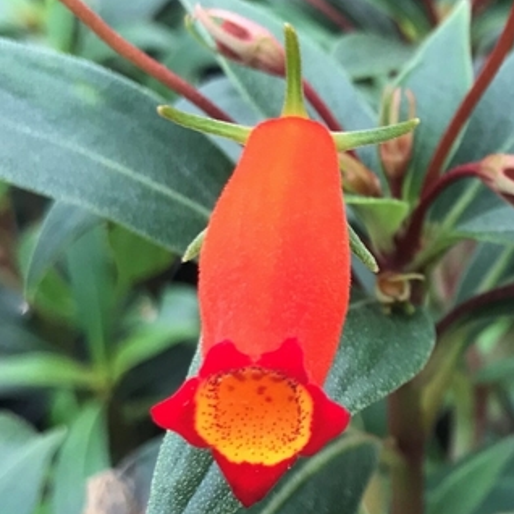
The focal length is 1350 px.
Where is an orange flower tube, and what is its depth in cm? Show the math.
Position in the image: (269, 311)
Endpoints: (243, 501), (298, 117)
Size in the image = √((298 − 243)² + (501 − 117)²) = 388 px
Actual size ≈ 2.8 cm
Distance = focal length × actual size / size in the image = 1350 × 2.8 / 388 = 9.7 cm
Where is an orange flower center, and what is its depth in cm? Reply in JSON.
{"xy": [254, 416], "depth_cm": 9.6}
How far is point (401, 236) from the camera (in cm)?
12.4
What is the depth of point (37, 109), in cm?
11.6
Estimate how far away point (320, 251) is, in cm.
9.8
